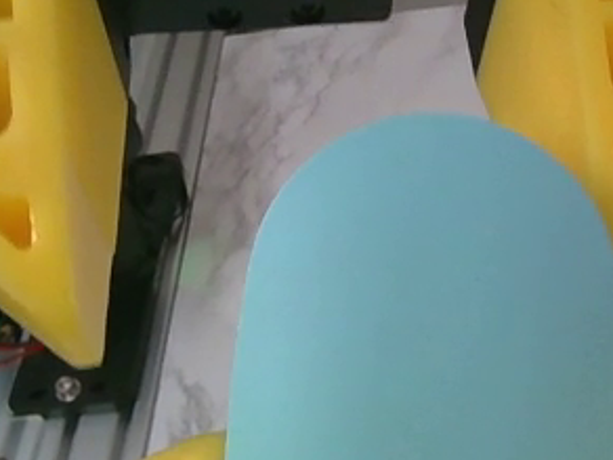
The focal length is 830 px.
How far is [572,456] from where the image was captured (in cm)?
8.0

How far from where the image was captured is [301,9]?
0.519 ft

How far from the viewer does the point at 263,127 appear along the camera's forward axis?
2.010ft

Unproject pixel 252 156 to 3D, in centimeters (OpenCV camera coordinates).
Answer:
(-3.6, -5.2, 59.3)

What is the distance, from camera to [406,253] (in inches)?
3.38

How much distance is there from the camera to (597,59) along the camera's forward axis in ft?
0.322

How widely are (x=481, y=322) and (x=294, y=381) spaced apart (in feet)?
0.064

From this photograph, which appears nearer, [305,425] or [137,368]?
[305,425]

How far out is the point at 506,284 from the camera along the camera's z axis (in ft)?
0.276

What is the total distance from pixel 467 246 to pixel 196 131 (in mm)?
553

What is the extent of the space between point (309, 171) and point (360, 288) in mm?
14

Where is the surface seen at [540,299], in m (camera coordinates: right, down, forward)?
(0.024, 0.007, 0.084)

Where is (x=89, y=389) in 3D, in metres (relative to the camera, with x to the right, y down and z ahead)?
(-0.116, 0.086, 0.477)

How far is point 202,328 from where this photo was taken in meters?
0.500

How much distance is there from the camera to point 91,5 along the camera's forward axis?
11.9cm

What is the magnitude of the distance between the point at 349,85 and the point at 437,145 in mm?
548

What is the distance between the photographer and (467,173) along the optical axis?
0.088 meters

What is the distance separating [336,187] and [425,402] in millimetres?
24

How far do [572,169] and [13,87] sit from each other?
6.7 cm
